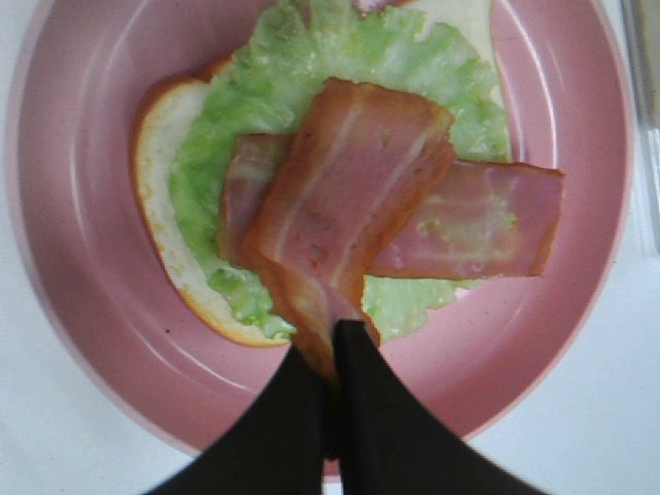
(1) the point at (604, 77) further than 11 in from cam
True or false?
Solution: False.
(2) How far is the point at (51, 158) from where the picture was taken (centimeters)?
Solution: Approximately 14.8 cm.
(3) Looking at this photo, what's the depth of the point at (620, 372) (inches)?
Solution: Approximately 10.0 in.
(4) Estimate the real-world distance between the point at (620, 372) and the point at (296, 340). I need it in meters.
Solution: Approximately 0.218 m.
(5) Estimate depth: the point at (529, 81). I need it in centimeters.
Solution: Approximately 19.4 cm.
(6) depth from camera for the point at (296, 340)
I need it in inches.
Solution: Approximately 4.1 in.
